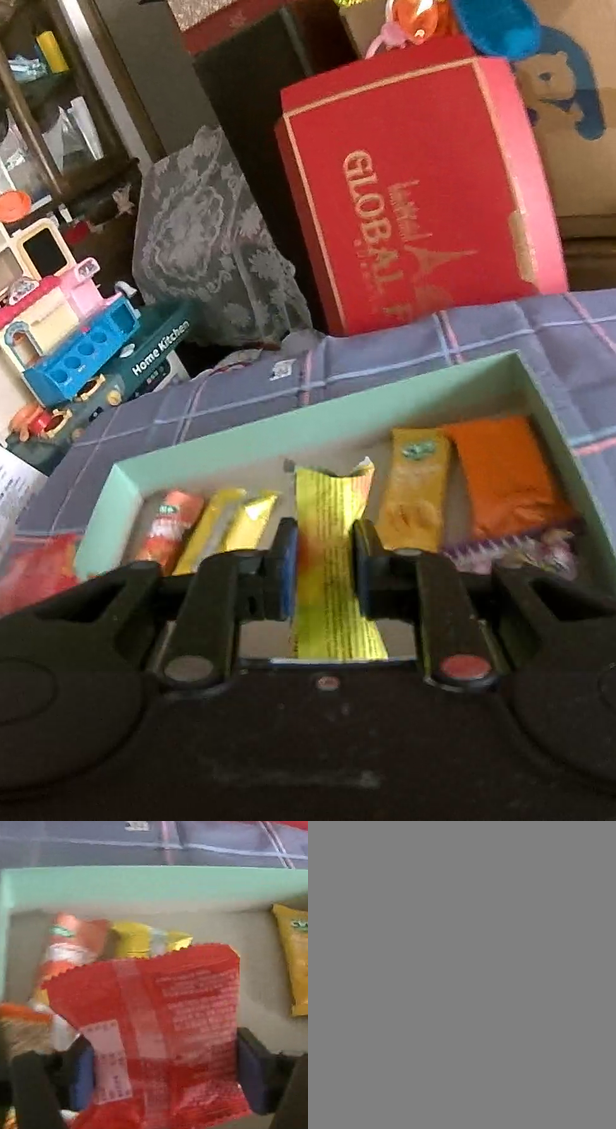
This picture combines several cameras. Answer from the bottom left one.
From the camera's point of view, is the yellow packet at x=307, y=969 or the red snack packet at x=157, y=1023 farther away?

the yellow packet

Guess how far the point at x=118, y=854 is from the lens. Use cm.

43.7 centimetres

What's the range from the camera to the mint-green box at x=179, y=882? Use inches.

14.0 inches

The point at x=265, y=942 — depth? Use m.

0.376 metres

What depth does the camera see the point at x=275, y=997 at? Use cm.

33.7 centimetres

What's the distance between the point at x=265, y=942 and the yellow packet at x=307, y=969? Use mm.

52 millimetres

